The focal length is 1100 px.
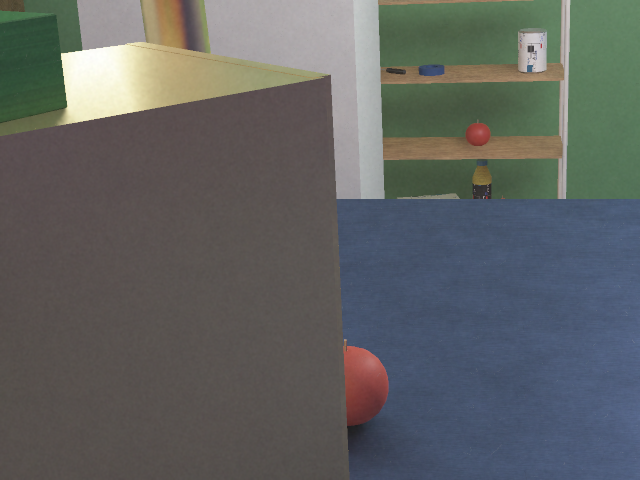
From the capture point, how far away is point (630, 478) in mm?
841

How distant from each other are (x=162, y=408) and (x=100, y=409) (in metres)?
0.046

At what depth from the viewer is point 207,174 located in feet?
2.334

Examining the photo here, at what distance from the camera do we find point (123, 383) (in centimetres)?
70.8

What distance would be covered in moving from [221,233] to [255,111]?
83 mm

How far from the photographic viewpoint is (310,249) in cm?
77.7

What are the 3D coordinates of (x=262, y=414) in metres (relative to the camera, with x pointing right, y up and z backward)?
(-0.041, -0.124, -0.784)

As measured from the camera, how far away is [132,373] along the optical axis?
711mm

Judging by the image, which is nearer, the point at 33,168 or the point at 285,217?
the point at 33,168

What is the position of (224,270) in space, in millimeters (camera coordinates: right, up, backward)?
(-64, -20, -736)

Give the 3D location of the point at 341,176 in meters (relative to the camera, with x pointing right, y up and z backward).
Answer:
(0.044, 0.130, -2.259)

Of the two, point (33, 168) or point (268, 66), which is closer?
point (33, 168)

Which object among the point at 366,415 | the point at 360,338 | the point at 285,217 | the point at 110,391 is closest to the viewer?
the point at 110,391

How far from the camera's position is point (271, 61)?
220.7 cm

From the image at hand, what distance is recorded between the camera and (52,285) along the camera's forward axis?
662mm

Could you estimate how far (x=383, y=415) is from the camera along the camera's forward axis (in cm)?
95.8

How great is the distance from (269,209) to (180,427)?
159 millimetres

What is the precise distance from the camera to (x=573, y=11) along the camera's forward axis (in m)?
3.176

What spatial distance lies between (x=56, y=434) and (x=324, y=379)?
8.30 inches

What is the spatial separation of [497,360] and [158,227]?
0.465 metres

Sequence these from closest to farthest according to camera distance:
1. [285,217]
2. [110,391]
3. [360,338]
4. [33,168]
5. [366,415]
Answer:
[33,168]
[110,391]
[285,217]
[366,415]
[360,338]

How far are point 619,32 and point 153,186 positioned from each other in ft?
8.942

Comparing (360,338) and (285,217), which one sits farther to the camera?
(360,338)
